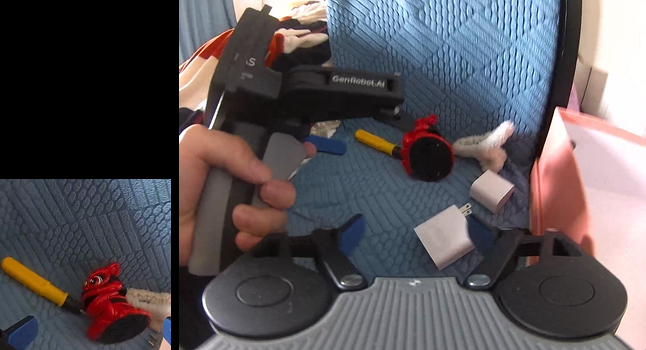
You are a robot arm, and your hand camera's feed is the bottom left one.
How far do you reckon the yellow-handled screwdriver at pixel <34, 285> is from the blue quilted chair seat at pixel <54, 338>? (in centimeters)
6.8
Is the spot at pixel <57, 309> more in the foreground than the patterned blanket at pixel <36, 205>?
nope
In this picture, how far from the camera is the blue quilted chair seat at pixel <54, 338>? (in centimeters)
21.1
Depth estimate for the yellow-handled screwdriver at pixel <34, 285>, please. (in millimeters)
231
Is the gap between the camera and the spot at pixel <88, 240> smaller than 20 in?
yep
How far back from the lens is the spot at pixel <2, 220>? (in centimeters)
21.0
